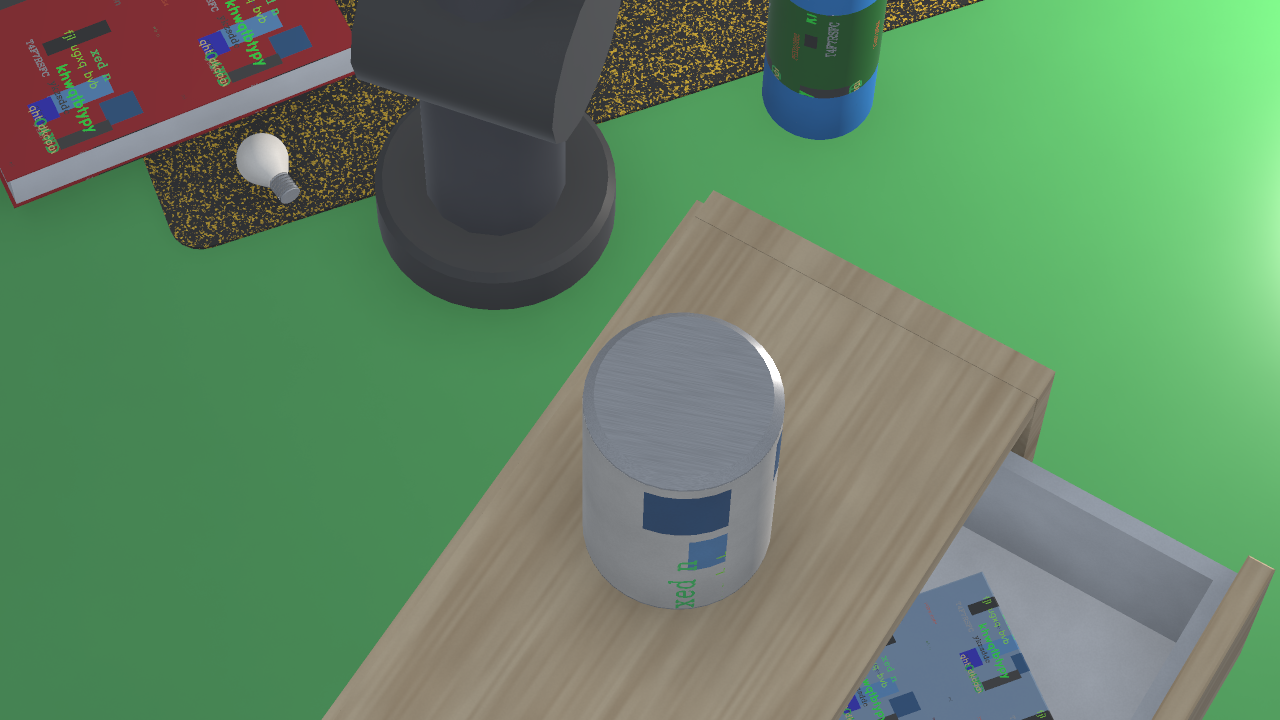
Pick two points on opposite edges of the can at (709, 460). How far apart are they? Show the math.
Actual size ≈ 7.2 cm
Edge pixels: (582, 460), (778, 460)
Apparent size = 778 - 582 = 196 px
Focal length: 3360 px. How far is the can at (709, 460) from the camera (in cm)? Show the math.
Distance = focal length · actual size / apparent size = 3360 · 7.2 / 196 = 123.4 cm
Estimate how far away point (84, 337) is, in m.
1.727
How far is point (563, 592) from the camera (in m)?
1.306
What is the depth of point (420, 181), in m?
1.732
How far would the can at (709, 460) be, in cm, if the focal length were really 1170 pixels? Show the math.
Distance = focal length · actual size / apparent size = 1170 · 7.2 / 196 = 43.0 cm
